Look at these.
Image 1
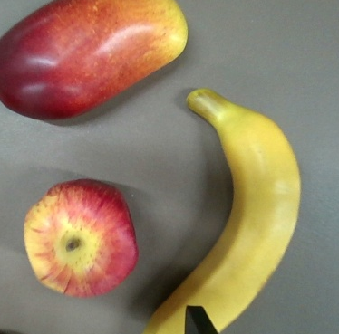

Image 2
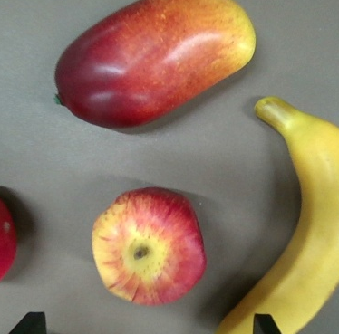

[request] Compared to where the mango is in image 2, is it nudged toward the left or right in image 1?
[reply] Left
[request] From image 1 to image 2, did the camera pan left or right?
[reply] Left
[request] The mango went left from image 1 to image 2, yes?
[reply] No
